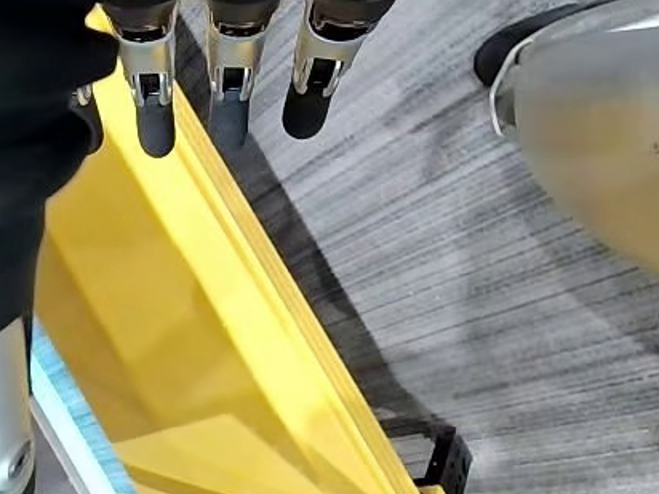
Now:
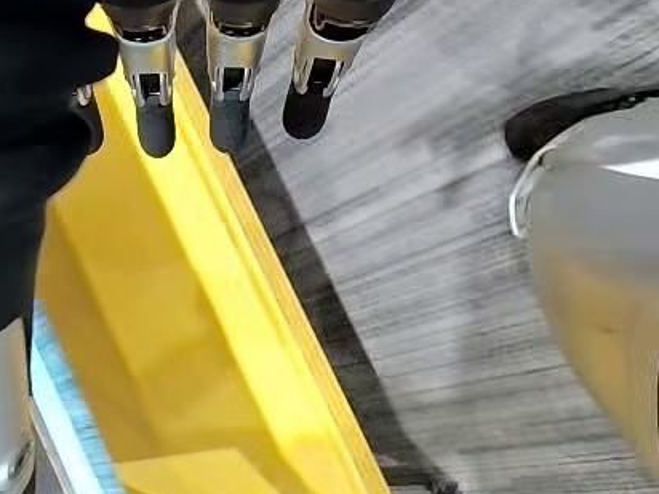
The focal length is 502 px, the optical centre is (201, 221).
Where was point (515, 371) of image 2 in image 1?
[504, 308]
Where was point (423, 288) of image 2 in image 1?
[405, 235]
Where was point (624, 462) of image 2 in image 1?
[621, 387]
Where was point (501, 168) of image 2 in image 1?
[476, 103]
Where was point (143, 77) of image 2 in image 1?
on the gripper
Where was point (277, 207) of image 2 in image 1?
[253, 169]
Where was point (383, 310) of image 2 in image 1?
[367, 262]
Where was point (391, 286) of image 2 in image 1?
[373, 237]
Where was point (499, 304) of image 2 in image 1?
[483, 242]
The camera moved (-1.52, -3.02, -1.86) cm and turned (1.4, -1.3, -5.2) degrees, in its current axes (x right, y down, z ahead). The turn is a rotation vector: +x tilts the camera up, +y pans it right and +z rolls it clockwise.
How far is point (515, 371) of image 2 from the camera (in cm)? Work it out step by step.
Same point in image 1: (504, 308)
Lens distortion: small
Without the rotation = (504, 308) rotated by (-1.4, 1.3, 5.2) degrees = (511, 350)
Shift in y = 350 − 371 = -21 px
Pixels from centre = 350 − 221 = 129 px
Depth = (focal length × move down − pixels from centre × move ahead) / shift = (502 × (-3.02) − 129 × (-1.86)) / (-21) = (-1516.04 − (-239.94)) / (-21) = -1276.1 / (-21) = 60.8 cm
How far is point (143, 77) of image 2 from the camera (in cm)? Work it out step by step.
Same point in image 1: it moves with the camera, so can't triangulate
Depth by eye ≈ 15.9 cm
